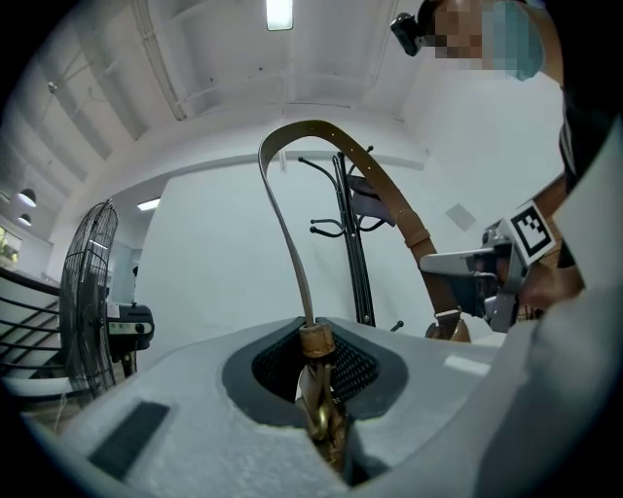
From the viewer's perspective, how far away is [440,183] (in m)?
1.03

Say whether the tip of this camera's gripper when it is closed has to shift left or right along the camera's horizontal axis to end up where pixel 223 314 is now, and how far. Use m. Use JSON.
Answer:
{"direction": "left", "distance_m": 0.436}

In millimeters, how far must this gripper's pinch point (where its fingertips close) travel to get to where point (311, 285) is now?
598

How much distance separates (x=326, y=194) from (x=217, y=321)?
0.94 meters

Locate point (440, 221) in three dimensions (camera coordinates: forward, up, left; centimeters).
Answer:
(89.9, 19.3, -97.8)

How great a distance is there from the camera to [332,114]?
50.74 inches

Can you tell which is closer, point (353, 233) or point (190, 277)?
point (353, 233)

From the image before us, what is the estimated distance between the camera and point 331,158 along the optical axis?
104.9 cm

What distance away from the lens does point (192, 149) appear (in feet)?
3.33

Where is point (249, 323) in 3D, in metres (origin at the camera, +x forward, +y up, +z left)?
(0.610, -0.359, 0.289)

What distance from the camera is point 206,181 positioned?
3.028ft

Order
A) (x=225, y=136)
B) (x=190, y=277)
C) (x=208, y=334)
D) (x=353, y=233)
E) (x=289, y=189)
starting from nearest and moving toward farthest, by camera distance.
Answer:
(x=353, y=233) < (x=208, y=334) < (x=190, y=277) < (x=289, y=189) < (x=225, y=136)

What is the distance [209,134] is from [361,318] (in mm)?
1934

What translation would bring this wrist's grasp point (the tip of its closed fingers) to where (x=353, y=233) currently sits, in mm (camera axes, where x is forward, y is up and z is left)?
(344, 94, -125)

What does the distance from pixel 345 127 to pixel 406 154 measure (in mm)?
641

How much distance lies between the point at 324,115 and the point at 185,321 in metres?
2.10

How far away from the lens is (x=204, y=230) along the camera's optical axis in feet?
2.54

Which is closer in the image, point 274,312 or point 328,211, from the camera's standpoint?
point 274,312

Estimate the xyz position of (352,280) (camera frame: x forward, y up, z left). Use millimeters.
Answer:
(424, -102, -123)

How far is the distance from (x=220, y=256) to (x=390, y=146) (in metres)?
1.65

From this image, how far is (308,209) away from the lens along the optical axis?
2.793 ft

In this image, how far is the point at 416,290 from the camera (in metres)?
0.70

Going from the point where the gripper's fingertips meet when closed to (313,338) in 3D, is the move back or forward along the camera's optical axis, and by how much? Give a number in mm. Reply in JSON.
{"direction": "back", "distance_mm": 24}

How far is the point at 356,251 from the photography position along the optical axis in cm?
44.1

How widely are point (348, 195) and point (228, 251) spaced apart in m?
0.67

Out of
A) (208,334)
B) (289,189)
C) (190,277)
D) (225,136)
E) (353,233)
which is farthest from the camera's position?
(225,136)

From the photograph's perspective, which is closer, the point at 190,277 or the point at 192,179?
the point at 190,277
